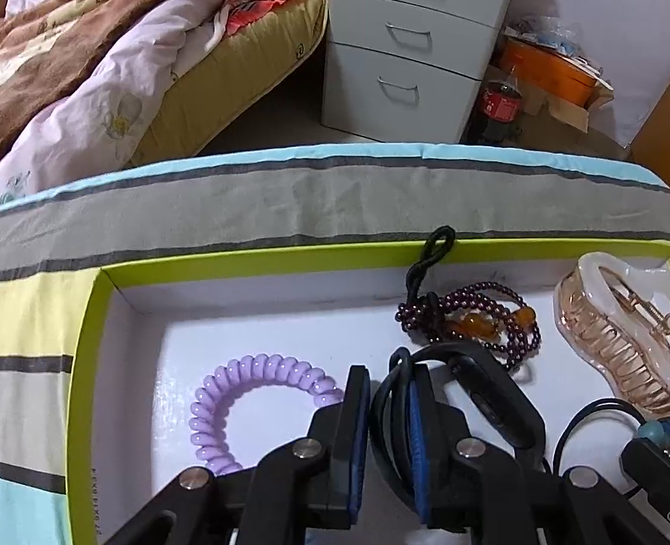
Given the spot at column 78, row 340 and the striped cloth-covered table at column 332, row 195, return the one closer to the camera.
The spot at column 78, row 340
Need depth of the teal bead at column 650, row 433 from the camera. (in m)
0.102 m
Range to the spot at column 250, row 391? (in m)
0.127 m
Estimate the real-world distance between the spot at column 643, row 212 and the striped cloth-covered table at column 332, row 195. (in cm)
22.3 cm
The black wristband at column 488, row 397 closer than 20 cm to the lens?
Yes
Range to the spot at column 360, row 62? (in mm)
799 mm
